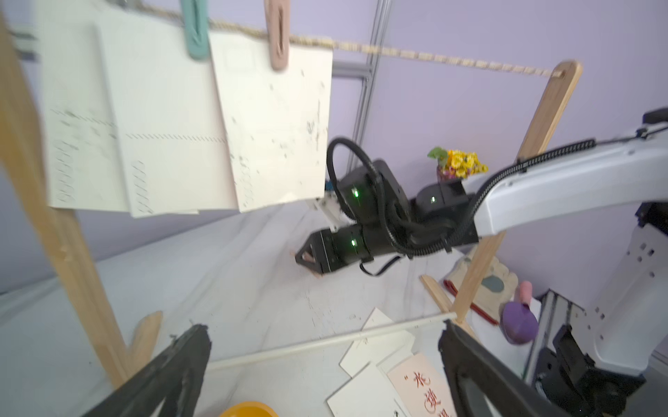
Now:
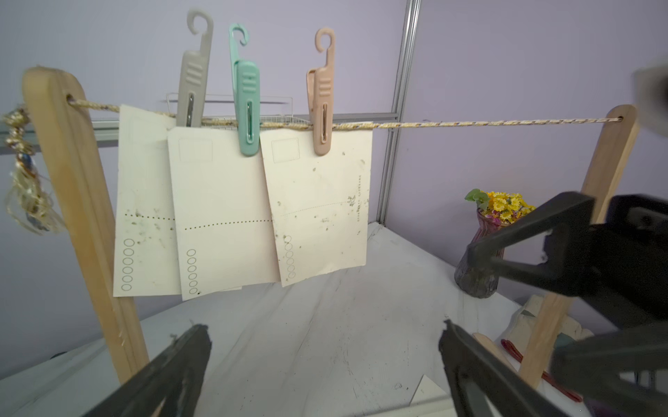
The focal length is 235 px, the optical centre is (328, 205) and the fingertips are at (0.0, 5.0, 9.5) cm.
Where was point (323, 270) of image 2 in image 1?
[282, 199]
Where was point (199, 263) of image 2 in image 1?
[148, 178]
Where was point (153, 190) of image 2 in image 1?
[86, 87]
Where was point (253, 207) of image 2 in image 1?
[205, 123]
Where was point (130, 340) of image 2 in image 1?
[77, 257]
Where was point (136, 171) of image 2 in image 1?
[62, 58]
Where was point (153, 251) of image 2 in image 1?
[94, 160]
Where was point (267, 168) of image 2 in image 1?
[219, 76]
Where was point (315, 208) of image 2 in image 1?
[273, 131]
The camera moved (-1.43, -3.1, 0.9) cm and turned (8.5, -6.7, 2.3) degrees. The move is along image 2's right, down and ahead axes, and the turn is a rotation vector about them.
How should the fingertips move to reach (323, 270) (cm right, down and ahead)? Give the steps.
Same point in image 1: (282, 199)
Lens distortion: small, but non-square pixels can throw off triangulation
Estimated depth ≈ 24.5 cm
Right of the camera ≈ -0.5 cm
Down from the camera ≈ 6.4 cm
Offset = (right, down, depth) - fingertips = (-0.5, 6.4, 24.5) - (0.0, 5.0, 9.5) = (-0.5, 1.4, 15.0) cm
If I closed now, would that point be between the fingertips? no
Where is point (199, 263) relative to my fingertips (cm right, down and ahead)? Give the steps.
Same point in image 1: (148, 178)
Lens distortion: small, but non-square pixels can throw off triangulation
Estimated depth ≈ 19.5 cm
Right of the camera ≈ -10.7 cm
Down from the camera ≈ 4.5 cm
Offset = (right, down, depth) - fingertips = (-10.7, 4.5, 19.5) - (0.0, 5.0, 9.5) = (-10.7, -0.5, 10.0) cm
If I closed now, would that point be between the fingertips? no
